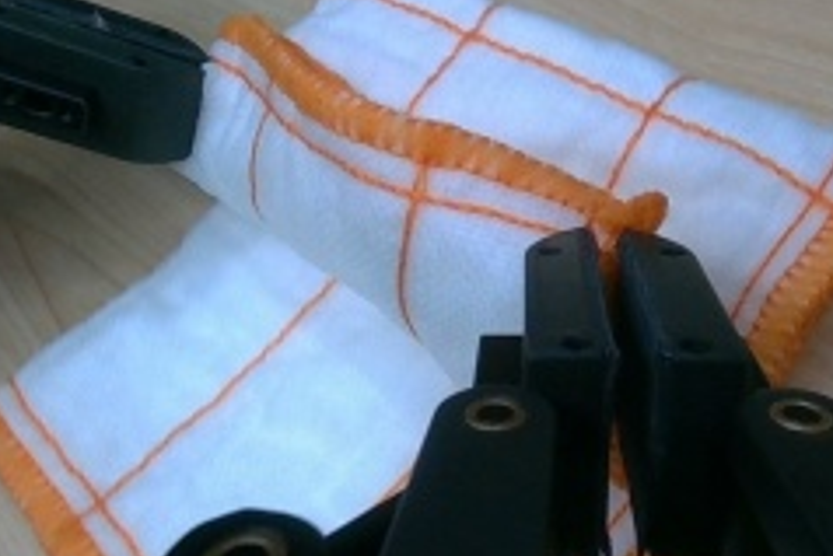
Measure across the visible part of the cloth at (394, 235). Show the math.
Real size ≈ 17.5 cm
Endpoints: (9, 381), (759, 98)
Apparent size = √((759 - 9)² + (381 - 98)²) = 802 px
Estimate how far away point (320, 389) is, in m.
0.16
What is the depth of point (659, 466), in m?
0.07
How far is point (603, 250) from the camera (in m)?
0.10
